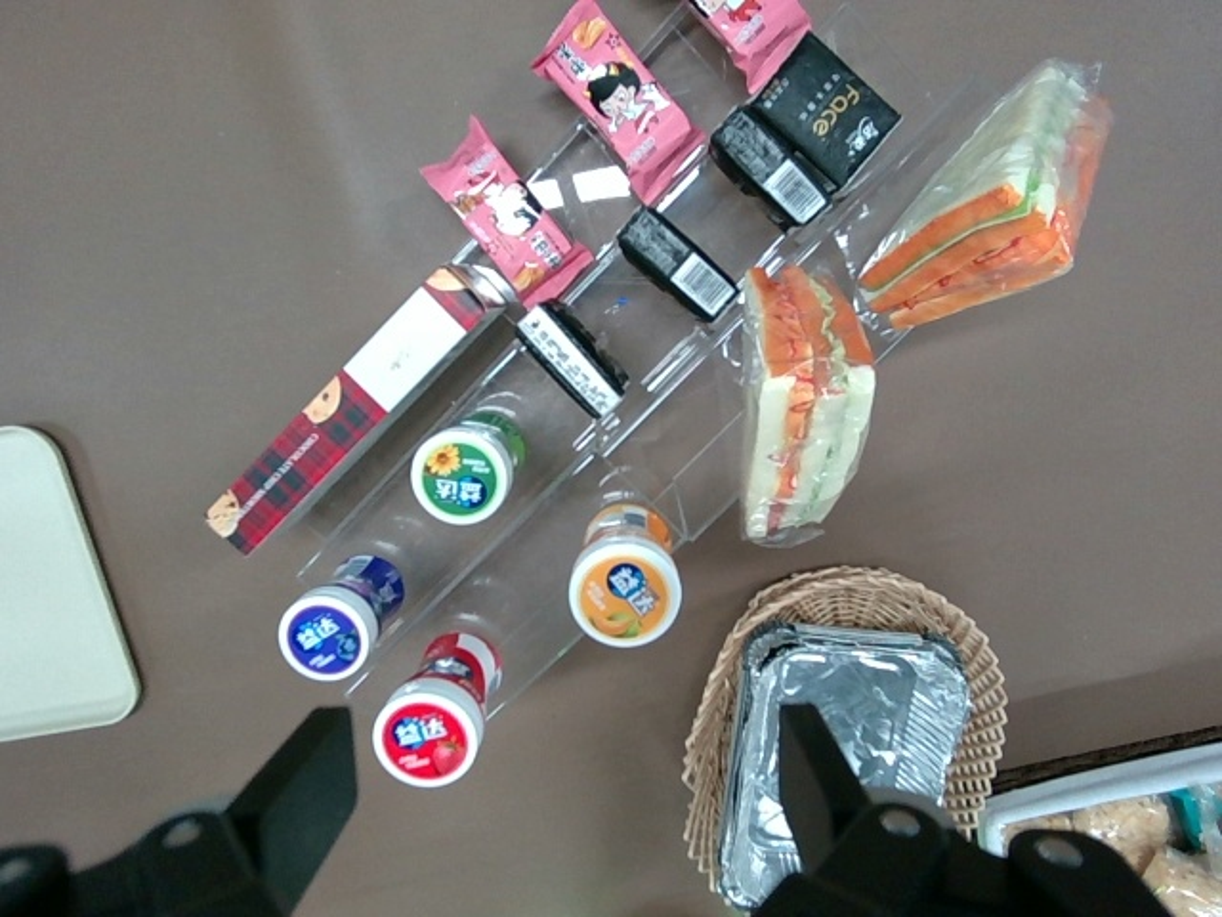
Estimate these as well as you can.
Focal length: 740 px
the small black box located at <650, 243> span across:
3.1 centimeters.
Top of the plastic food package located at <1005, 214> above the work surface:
26.0 centimeters.
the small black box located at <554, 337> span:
7.2 centimeters.
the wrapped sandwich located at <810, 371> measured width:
5.4 centimeters.
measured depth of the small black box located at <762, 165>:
40.2 centimeters.
